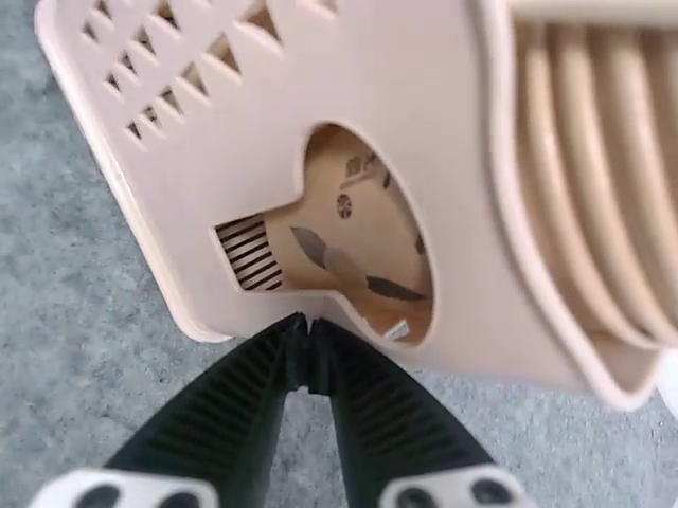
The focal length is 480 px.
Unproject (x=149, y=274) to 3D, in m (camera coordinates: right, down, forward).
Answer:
(-0.075, 0.011, 0.197)

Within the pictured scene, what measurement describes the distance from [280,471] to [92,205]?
0.469 feet

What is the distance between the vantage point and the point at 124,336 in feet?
0.617

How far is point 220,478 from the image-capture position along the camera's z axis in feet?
0.260

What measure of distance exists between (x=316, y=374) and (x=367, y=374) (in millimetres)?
15

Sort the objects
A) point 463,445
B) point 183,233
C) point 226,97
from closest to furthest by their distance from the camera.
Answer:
point 463,445, point 226,97, point 183,233

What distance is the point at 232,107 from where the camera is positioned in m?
0.122

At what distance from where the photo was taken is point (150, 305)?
0.196 metres

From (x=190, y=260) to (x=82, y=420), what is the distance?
2.73 inches

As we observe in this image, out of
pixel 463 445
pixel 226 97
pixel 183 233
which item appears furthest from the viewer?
pixel 183 233

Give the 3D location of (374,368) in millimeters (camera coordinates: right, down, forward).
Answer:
(9, 27, 108)

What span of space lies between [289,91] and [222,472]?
3.01 inches

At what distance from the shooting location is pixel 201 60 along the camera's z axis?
0.403 feet

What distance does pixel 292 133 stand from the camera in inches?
4.39

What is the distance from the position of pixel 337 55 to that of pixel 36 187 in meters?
0.137

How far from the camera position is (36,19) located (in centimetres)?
17.9

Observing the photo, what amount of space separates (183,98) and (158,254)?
0.270 ft

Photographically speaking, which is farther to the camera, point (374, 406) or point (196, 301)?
point (196, 301)

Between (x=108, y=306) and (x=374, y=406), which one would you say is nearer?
(x=374, y=406)

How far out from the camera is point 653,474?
50.3 cm

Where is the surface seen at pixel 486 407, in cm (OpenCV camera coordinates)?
(10.7, 11.1, 33.6)

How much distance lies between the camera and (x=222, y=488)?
7.8cm
